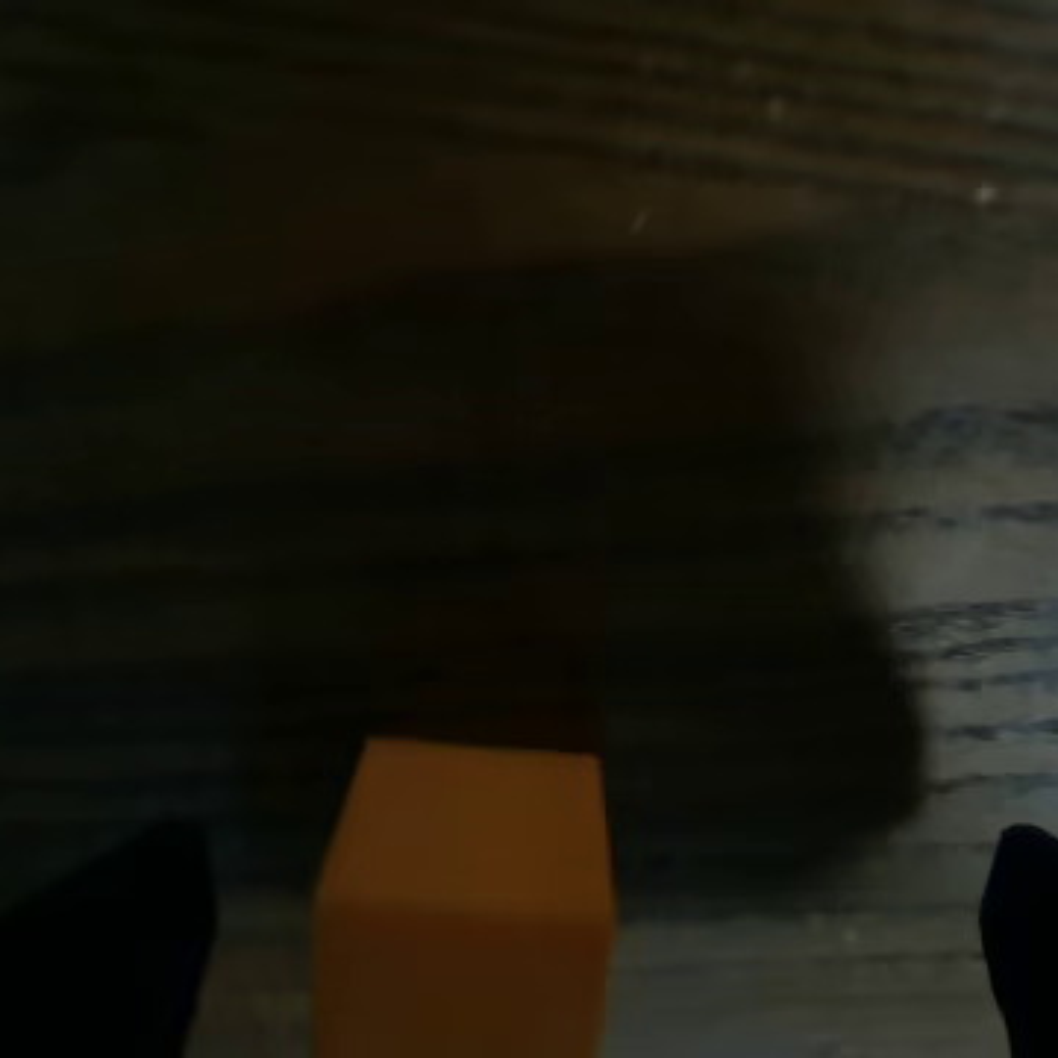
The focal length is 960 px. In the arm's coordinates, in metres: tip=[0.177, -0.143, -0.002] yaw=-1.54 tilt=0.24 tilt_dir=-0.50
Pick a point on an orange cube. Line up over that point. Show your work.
Orange cube: pixel (462, 897)
Spot straight below the gripper: (586, 884)
Gap right in the image ≈ -0.011 m
Gap up in the image ≈ 0.011 m
Image right, in the arm's axes = (cos(yaw), sin(yaw)) = (cos(-1.54), sin(-1.54)) = (0.031, -1.000)
Image up, in the arm's axes = (-sin(yaw), cos(yaw)) = (1.000, 0.031)
Move = gap right × image right + gap up × image up = -0.011 × (0.031, -1.000) + 0.011 × (1.000, 0.031) = (0.011, 0.011) m
New position = tip + move = (0.177, -0.143) + (0.011, 0.011) = (0.188, -0.132) m
Distance to move = √(0.011² + 0.011²) = 0.016 m
Already lined up (within 0.02 m)? 0.016 < 0.02, so yes
